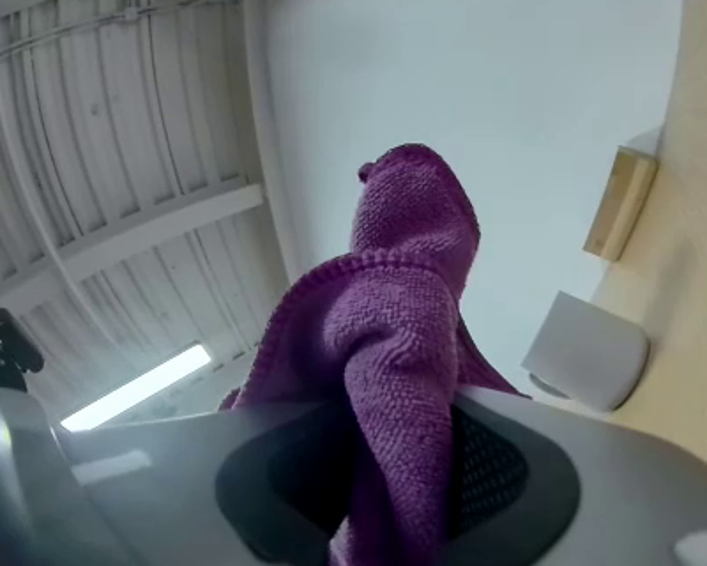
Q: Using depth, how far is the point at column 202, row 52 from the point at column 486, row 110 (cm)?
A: ~161.7 cm
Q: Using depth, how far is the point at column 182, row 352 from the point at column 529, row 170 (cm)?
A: ~247.7 cm
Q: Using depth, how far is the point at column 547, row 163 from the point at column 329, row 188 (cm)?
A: ~93.3 cm
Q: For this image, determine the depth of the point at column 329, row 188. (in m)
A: 1.199 m from the camera.
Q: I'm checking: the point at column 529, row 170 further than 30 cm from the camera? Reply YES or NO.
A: YES.
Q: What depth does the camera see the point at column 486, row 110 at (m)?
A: I'd say 0.510 m.
